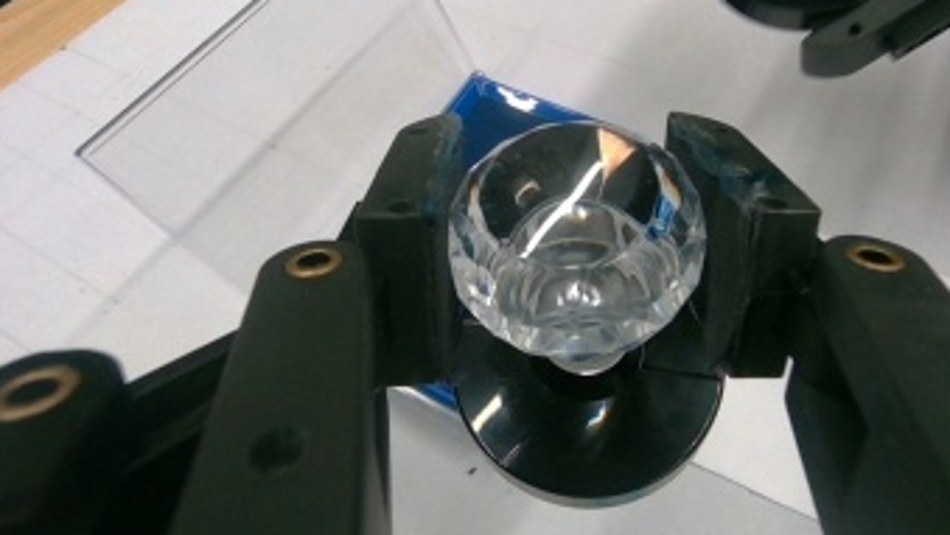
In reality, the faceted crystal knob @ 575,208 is 0.039 m wide.
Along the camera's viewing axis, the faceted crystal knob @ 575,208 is 0.098 m out.
